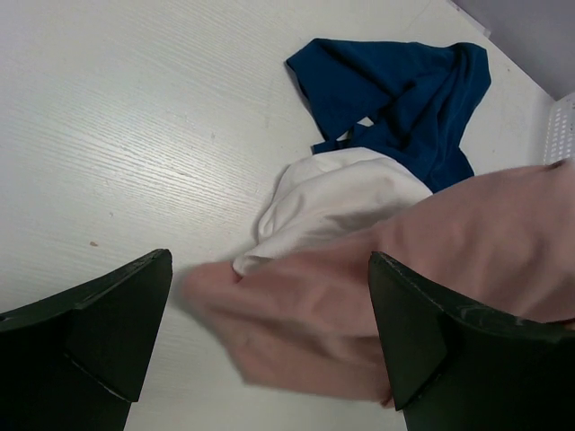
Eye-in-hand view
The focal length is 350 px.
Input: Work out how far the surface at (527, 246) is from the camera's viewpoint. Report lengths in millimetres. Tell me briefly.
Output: Close to 238 millimeters.
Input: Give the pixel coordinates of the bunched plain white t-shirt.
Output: (341, 192)
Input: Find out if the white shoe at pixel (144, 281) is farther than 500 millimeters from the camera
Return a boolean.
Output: This image doesn't seem to have a white shoe in it.
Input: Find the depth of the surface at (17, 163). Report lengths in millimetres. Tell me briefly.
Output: Looks like 284 millimeters.
